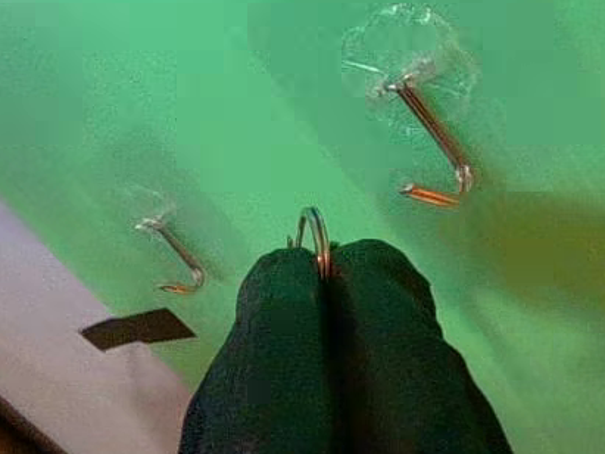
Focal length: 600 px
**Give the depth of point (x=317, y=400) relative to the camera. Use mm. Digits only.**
64

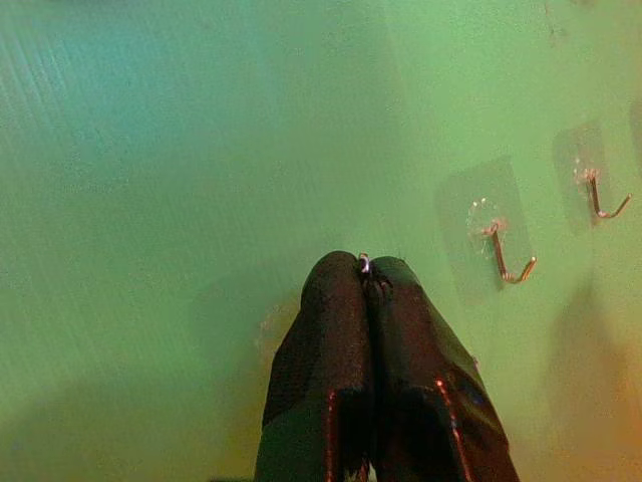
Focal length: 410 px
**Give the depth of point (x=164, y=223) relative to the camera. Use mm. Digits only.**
97

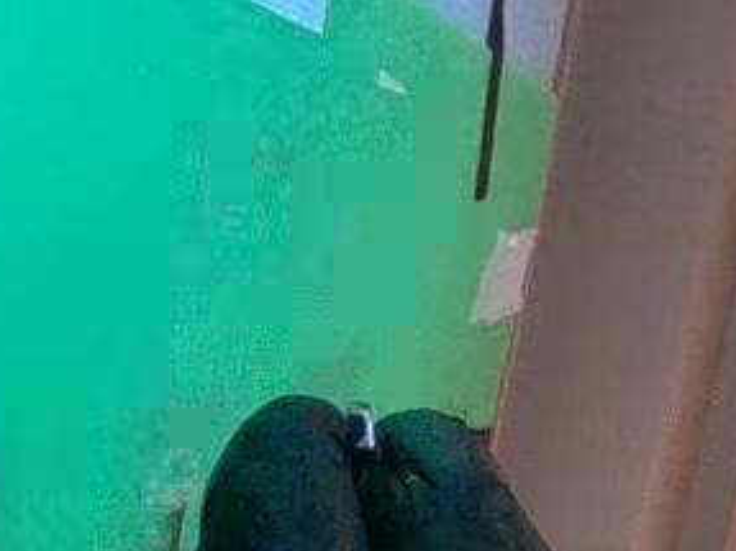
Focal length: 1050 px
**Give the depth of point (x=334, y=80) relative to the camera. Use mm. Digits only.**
315

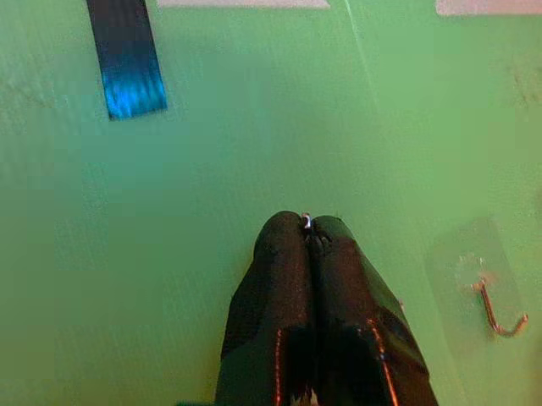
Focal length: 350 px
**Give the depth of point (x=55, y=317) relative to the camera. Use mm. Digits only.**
86

